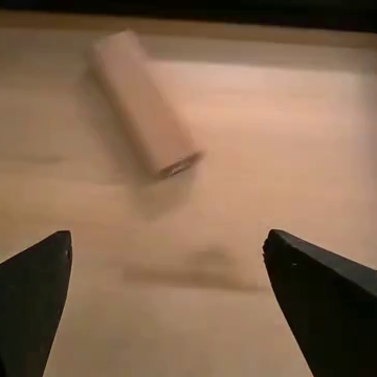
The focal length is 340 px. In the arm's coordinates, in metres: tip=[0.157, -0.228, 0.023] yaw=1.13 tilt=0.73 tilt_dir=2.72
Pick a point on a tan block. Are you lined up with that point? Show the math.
Tan block: at (135, 105)
Where the gripper would land if lowered vertically: (166, 263)
Offset right in the image ≈ -0.014 m
Offset up in the image ≈ 0.073 m
Image right, in the arm's axes = (cos(yaw), sin(yaw)) = (cos(1.13), sin(1.13)) = (0.427, 0.904)
Image up, in the arm's axes = (-sin(yaw), cos(yaw)) = (-0.904, 0.427)
Move = offset right * image right + offset up * image up = -0.014 * (0.427, 0.904) + 0.073 * (-0.904, 0.427) = (-0.072, 0.019) m
New position = tip + move = (0.157, -0.228) + (-0.072, 0.019) = (0.085, -0.209) m
Length of the move = sqrt((-0.072)^2 + 0.019^2) = 0.074 m
Lined up (within 0.02 m)? 0.074 >= 0.02, so no
